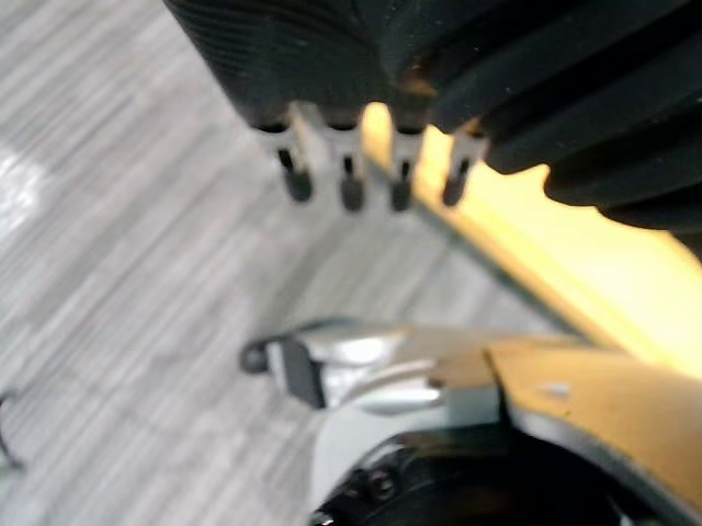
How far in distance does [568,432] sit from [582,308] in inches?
14.47

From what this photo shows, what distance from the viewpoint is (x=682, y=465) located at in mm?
74

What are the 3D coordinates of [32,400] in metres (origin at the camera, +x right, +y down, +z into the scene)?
(-0.450, 0.173, 0.448)

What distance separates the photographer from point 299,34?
2.68 inches

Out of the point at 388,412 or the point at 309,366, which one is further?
the point at 309,366

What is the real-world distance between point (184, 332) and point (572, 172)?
0.526 metres

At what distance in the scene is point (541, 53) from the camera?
0.172ft

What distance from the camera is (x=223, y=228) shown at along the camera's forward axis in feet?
1.707

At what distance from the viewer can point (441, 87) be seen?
0.065 meters

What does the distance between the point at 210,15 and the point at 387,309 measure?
497 millimetres

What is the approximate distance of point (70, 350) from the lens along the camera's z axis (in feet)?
1.525

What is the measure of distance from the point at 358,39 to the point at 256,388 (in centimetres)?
51.2

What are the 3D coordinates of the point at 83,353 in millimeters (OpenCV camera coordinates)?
(-391, 113, 467)

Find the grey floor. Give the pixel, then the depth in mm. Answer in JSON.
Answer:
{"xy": [131, 274], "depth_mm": 492}

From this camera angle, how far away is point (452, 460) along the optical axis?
0.396 feet

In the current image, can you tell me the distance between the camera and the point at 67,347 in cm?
46.4

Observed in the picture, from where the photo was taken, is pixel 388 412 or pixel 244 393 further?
pixel 244 393

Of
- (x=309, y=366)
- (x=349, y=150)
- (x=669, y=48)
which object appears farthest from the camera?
(x=309, y=366)
